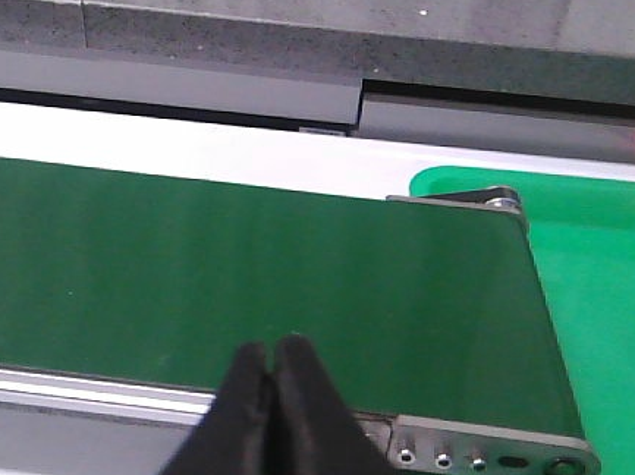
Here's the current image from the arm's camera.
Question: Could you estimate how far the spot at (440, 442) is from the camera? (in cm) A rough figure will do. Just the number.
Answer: 30

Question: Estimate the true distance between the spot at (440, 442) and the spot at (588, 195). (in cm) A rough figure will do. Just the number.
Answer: 28

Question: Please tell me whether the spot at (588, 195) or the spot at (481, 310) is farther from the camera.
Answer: spot at (588, 195)

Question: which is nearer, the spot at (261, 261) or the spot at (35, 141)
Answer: spot at (261, 261)

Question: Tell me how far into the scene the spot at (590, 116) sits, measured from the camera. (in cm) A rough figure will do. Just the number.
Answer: 59

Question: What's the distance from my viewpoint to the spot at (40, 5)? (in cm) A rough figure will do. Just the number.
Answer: 54

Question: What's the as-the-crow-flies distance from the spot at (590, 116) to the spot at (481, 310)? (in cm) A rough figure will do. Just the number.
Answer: 30

